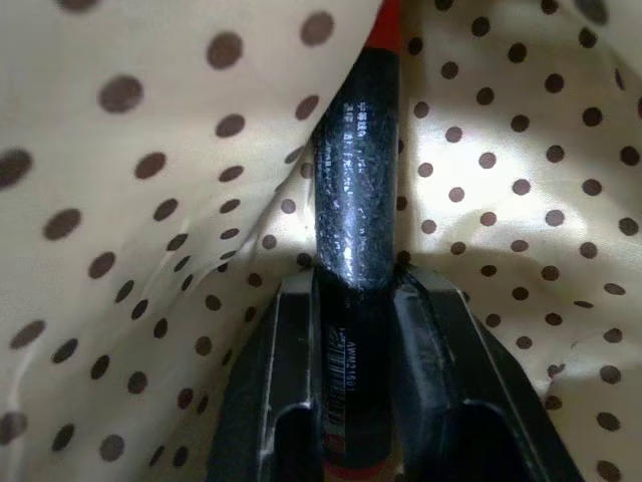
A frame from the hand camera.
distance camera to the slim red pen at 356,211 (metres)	0.080
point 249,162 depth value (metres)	0.075
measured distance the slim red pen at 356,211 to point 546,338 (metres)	0.066
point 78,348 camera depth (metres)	0.070
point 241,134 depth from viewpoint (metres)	0.067
